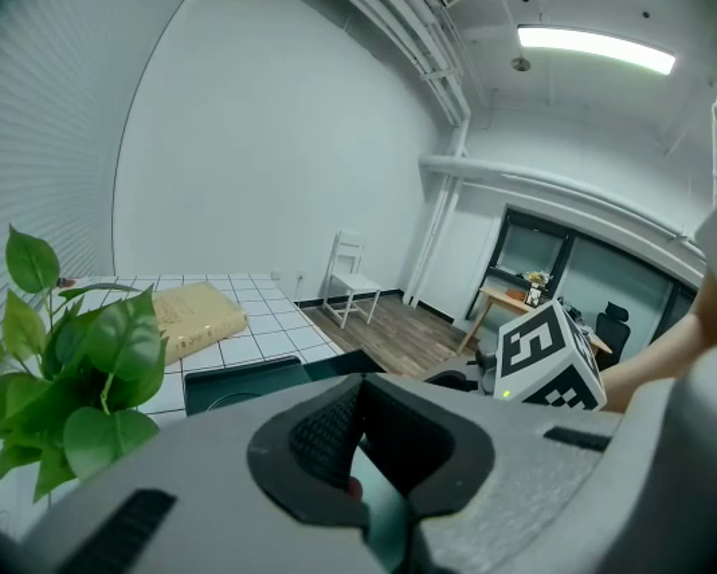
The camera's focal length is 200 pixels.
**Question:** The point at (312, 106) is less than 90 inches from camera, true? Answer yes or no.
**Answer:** Yes.

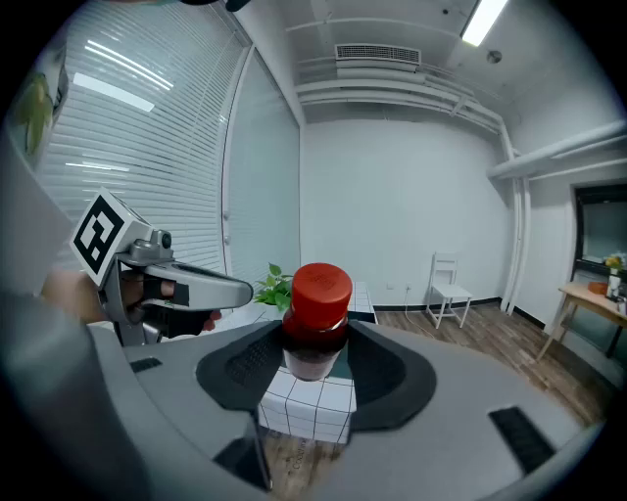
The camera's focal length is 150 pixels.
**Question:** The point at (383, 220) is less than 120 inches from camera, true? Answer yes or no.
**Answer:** Yes.

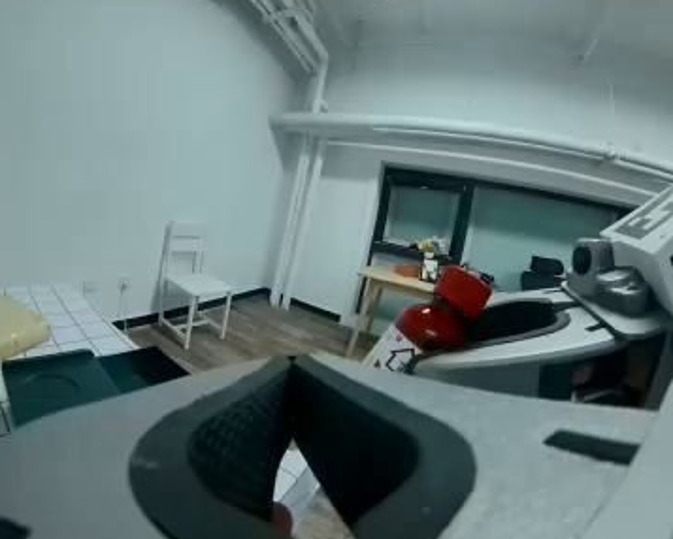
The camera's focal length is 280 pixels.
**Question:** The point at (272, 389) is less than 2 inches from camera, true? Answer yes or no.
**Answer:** No.

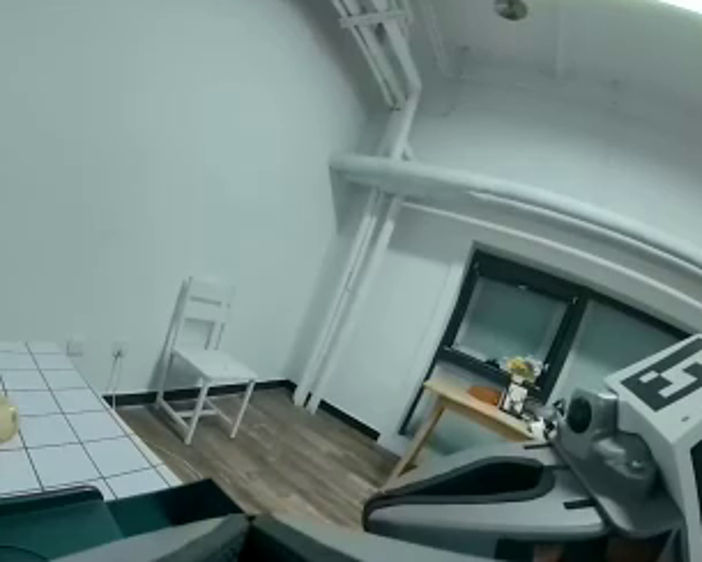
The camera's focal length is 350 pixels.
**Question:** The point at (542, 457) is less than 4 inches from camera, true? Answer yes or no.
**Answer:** No.

